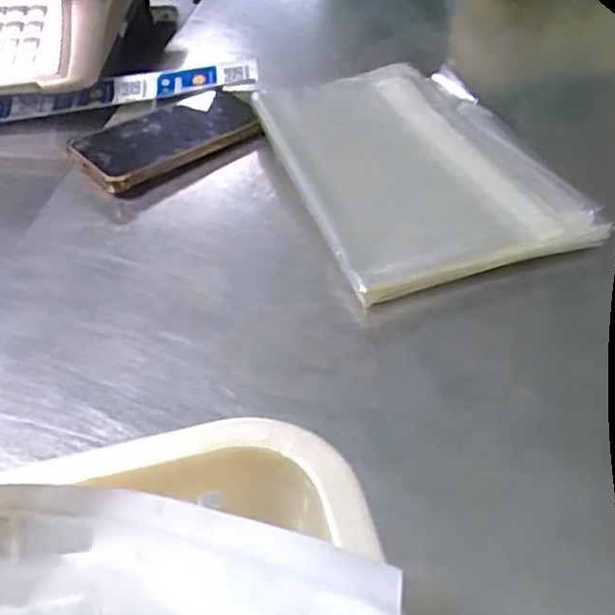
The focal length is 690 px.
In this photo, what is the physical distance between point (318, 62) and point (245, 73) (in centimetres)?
13.2

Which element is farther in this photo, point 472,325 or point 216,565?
point 472,325

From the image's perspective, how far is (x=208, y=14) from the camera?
33.40 inches

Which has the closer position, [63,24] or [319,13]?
[63,24]

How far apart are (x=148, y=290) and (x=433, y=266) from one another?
0.617 ft

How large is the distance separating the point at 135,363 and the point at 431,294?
18.9cm

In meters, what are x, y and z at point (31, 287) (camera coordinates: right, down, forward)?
(-0.184, -0.013, 0.465)

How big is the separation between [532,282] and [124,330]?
0.263 metres

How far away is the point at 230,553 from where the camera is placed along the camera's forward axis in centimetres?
21.8

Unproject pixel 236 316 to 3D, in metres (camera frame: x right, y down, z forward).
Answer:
(-0.045, 0.006, 0.443)

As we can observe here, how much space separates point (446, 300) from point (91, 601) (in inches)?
10.99

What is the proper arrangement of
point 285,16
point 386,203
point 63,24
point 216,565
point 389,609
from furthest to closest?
point 285,16 → point 63,24 → point 386,203 → point 216,565 → point 389,609

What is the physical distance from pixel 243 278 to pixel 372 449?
0.164 metres

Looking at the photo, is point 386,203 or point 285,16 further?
point 285,16

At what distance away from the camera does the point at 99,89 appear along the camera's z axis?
2.202ft

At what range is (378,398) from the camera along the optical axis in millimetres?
384

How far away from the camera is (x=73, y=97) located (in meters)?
0.657

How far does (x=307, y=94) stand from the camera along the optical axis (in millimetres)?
625

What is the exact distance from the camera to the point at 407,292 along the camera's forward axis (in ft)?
1.445

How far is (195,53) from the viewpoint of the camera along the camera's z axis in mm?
758

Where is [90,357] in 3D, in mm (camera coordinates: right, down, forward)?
(-130, 30, 417)

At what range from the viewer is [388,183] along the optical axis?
52.4 centimetres

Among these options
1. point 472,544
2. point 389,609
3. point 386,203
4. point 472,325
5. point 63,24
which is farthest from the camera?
point 63,24
